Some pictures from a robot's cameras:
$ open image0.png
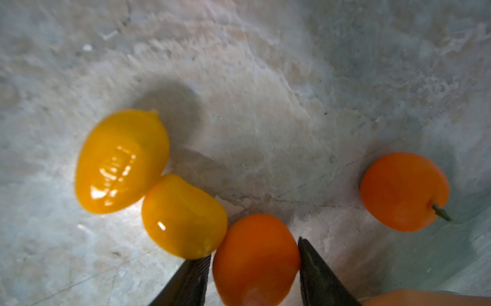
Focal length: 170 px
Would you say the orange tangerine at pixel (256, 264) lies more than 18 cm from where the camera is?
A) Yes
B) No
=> B)
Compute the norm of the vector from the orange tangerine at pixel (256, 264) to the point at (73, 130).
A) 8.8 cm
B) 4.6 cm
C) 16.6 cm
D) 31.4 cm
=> A)
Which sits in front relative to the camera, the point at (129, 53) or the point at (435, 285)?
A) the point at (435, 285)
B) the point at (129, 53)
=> B)
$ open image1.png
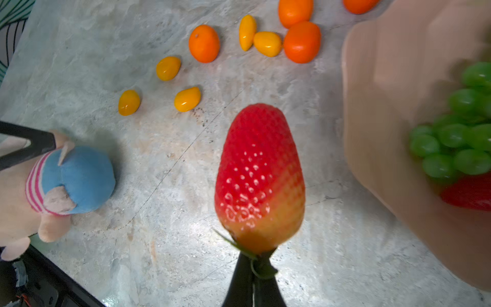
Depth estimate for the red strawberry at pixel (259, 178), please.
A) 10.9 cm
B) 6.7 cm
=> B)
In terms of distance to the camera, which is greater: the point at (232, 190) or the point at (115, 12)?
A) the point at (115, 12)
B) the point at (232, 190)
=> A)
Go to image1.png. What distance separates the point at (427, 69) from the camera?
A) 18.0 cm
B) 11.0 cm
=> A)
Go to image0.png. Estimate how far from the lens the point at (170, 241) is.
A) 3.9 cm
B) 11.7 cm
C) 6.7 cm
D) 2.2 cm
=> C)
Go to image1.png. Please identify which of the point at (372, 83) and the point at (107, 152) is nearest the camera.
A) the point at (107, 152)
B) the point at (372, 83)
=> B)
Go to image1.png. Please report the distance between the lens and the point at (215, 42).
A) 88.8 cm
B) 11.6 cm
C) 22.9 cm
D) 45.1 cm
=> C)
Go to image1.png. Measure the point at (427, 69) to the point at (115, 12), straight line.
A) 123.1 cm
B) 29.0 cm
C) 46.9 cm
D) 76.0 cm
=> C)
